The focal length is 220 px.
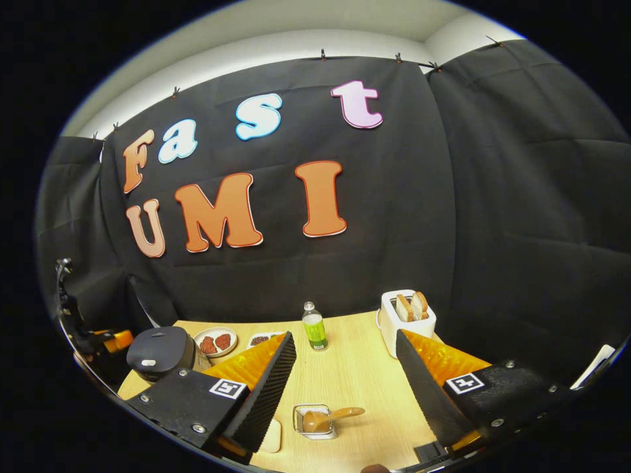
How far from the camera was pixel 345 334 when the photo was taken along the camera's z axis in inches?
27.34

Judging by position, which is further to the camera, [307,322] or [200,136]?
[200,136]

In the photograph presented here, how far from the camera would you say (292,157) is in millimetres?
739

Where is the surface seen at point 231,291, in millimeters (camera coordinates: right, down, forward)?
(-387, 274, 870)

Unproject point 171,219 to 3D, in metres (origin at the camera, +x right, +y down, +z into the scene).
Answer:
(-0.659, -0.093, 0.794)

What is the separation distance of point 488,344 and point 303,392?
31.37 inches

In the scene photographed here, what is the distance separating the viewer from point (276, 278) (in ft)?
2.787

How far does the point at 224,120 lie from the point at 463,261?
1.236 metres

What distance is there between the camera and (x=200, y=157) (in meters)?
0.733

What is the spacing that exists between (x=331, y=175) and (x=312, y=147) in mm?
143

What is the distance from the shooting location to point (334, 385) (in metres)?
0.438

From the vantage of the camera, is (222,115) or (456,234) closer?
(222,115)

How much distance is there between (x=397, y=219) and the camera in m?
0.787

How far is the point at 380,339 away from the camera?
612 millimetres

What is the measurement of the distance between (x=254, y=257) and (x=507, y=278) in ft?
3.266

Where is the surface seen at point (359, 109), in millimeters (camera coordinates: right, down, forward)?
(156, -579, 686)

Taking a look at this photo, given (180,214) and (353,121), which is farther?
(180,214)

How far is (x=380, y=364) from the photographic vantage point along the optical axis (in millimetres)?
492

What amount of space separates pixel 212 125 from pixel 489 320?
4.891 feet

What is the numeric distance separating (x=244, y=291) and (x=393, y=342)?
0.650m

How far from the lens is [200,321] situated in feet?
2.978
